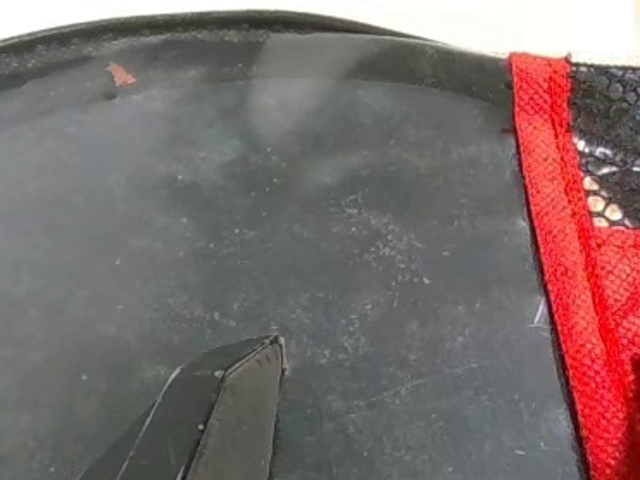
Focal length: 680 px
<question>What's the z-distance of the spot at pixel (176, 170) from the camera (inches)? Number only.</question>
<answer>5.7</answer>
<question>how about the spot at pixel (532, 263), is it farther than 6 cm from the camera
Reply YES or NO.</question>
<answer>YES</answer>
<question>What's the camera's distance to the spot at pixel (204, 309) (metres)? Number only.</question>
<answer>0.125</answer>
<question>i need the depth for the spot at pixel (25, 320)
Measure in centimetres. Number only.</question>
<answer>12.6</answer>
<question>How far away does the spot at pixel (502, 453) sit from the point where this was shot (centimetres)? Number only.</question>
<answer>10.0</answer>
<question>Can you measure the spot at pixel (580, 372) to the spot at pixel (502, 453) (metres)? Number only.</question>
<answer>0.019</answer>
